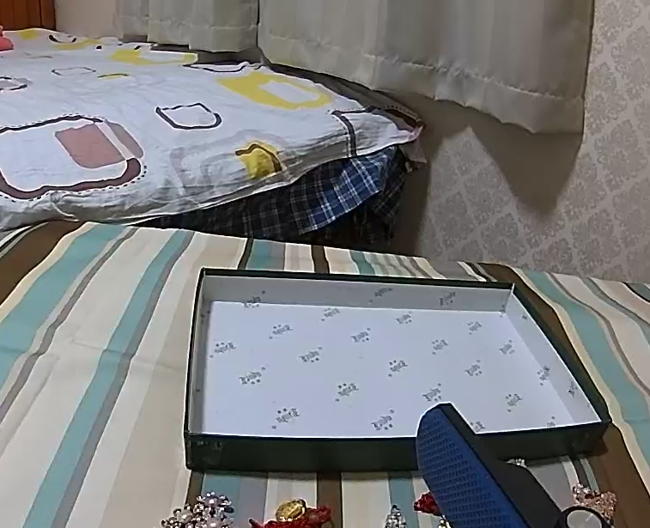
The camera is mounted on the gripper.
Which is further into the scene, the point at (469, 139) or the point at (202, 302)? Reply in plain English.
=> It's the point at (469, 139).
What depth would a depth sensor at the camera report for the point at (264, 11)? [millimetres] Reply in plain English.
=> It's 1308 mm away.
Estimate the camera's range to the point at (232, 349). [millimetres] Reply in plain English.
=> I'd say 433 mm.
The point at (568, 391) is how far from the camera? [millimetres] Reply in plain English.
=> The point at (568, 391) sits about 430 mm away.
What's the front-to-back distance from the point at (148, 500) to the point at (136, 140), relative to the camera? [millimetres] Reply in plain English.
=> The point at (136, 140) sits 537 mm further back.
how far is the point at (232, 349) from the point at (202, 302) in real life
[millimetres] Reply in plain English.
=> roughly 65 mm
